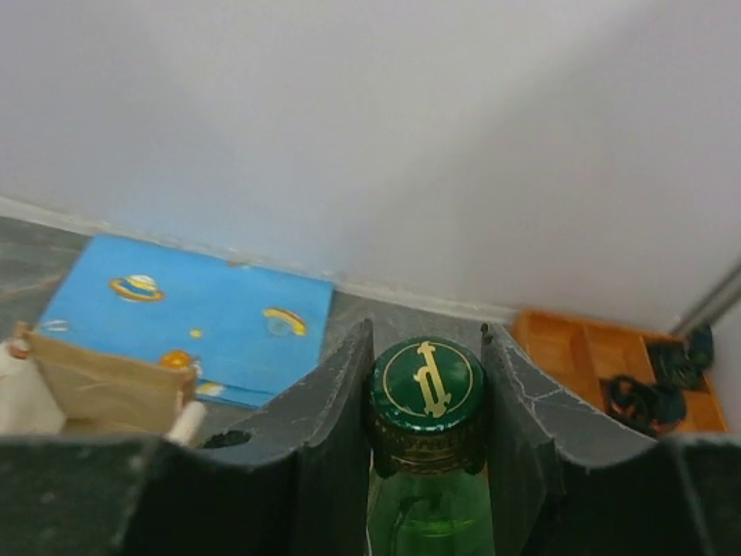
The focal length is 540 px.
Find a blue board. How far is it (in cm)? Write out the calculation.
Location: (245, 324)
Edge pixels: (55, 294), (319, 351)
Size in the image = √((319 - 55)² + (351 - 294)²) = 270 px
Real size ≈ 28.4 cm
Depth = focal length · real size / size in the image = 540 · 28.4 / 270 = 56.8 cm
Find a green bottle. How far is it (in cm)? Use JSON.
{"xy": [432, 549], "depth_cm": 12.9}
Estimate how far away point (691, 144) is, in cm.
54.6
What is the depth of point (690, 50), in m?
0.480
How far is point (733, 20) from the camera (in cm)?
46.0
